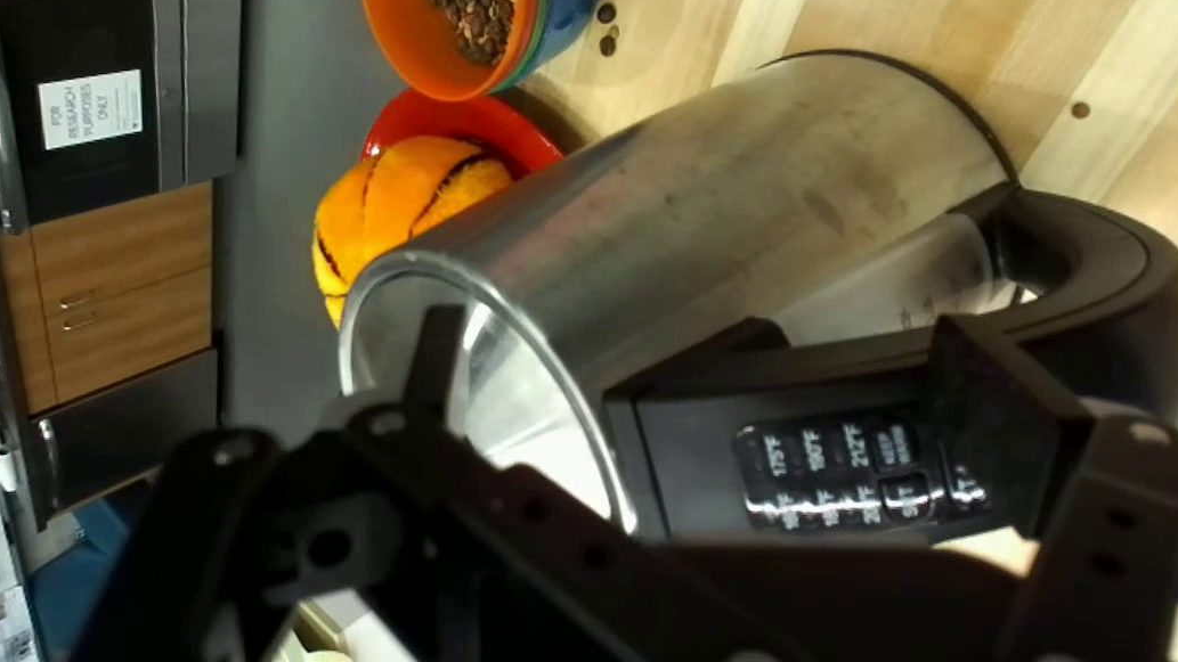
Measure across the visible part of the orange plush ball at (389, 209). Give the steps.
True size: about 12.0 cm
Edges: (314, 271), (470, 144)
Size in pixels = sqrt((470 - 314)^2 + (271 - 144)^2) = 201 px
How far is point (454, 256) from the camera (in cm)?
21.3
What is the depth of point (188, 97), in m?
3.124
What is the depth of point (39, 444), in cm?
356.0
